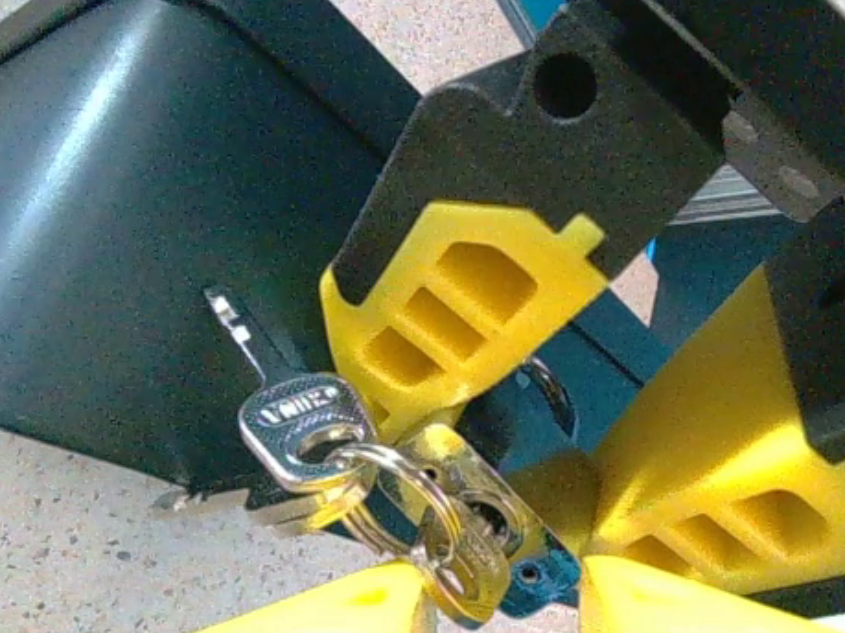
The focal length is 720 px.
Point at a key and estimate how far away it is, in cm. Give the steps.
Location: (302, 414)
Edge pixels: (237, 416), (346, 381)
Size in pixels = sqrt((346 - 237)^2 + (416 - 381)^2) = 114 px
True size: about 1.5 cm
Distance from the camera = focal length * true size / size in pixels = 720 * 1.5 / 114 = 9.5 cm
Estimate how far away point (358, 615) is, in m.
0.073
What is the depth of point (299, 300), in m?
0.121
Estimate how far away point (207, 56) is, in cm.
10.3
